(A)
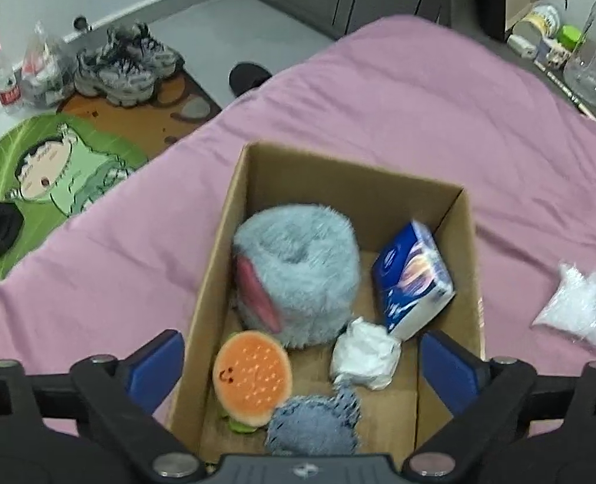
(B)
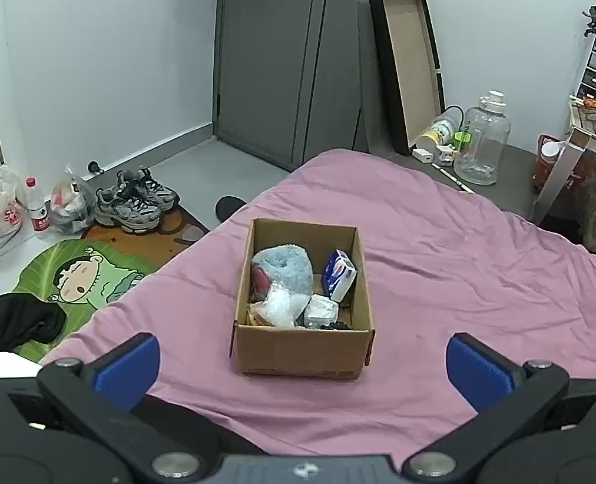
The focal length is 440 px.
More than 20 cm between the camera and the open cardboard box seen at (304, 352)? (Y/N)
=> Y
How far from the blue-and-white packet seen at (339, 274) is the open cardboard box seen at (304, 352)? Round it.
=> 14 cm
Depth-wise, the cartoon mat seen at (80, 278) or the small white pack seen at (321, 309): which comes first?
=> the small white pack
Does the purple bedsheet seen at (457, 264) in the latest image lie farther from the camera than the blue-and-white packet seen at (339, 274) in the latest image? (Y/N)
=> Y
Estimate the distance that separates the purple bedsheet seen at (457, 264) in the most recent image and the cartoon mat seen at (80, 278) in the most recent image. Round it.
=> 105 cm
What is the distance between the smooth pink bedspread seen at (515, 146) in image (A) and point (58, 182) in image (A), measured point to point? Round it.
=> 91 cm
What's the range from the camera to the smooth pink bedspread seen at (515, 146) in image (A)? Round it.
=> 44 cm
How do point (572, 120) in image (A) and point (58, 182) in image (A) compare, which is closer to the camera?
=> point (572, 120) in image (A)
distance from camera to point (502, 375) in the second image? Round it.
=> 10 cm
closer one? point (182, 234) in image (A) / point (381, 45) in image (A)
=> point (182, 234) in image (A)
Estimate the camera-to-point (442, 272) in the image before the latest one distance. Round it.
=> 27 cm
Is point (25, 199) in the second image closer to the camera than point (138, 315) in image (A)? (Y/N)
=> N
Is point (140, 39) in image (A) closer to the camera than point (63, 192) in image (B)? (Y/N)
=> Y
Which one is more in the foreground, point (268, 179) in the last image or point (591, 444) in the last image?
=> point (591, 444) in the last image
